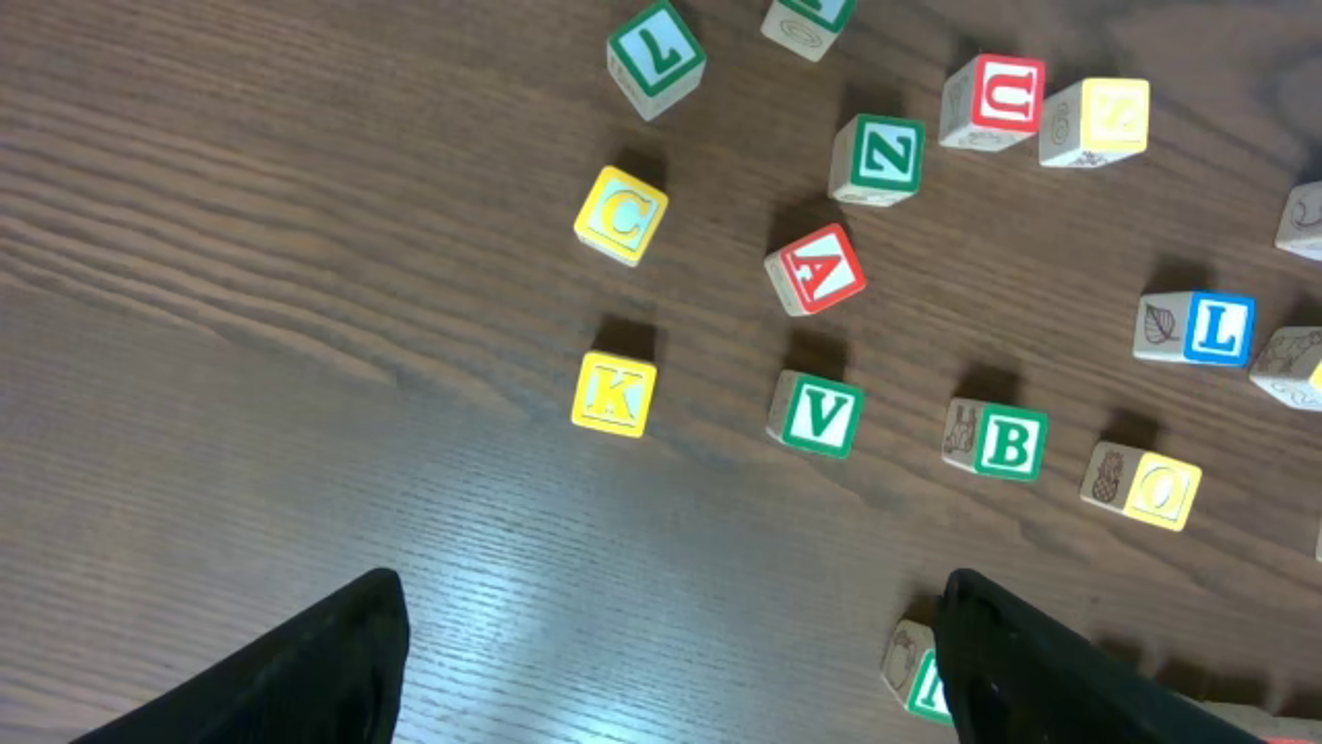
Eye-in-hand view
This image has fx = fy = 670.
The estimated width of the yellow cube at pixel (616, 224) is 3.0 cm.
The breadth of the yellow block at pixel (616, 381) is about 2.9 cm.
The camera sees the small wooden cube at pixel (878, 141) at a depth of 27.5 cm.
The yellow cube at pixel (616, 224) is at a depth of 27.0 cm.
